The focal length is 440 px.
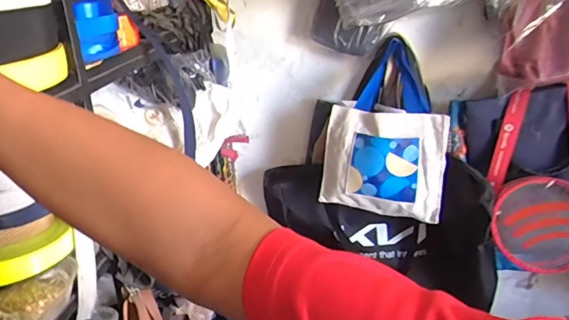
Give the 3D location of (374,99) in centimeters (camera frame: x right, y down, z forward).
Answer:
(22.1, -15.2, 111.8)

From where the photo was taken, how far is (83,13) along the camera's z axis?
0.617m

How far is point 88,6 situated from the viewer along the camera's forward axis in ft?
2.039

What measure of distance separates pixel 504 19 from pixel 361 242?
64.6 centimetres

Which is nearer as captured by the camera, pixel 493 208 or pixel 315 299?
pixel 315 299

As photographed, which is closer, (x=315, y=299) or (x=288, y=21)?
(x=315, y=299)

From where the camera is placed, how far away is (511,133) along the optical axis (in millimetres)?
1069

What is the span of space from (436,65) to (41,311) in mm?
1010

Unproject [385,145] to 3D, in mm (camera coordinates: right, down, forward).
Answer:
(228, -34, 1023)

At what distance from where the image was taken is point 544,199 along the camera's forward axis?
1.042 meters

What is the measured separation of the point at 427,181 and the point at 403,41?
33.7cm

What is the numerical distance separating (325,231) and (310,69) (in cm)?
45.4

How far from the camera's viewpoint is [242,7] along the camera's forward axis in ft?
3.484

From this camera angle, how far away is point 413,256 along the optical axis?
124.8 cm

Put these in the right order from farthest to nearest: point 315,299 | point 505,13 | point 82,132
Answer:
point 505,13 → point 82,132 → point 315,299

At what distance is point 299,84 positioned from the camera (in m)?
1.218

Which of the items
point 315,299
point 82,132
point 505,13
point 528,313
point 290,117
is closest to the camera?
point 315,299

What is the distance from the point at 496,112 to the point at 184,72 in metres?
0.718

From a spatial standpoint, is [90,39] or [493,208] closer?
[90,39]

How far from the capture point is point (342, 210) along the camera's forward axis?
119.0 centimetres

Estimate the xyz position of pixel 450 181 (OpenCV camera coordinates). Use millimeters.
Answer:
(381, 49, 1059)

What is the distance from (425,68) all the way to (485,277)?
0.539 m

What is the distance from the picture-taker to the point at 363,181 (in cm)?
105.1
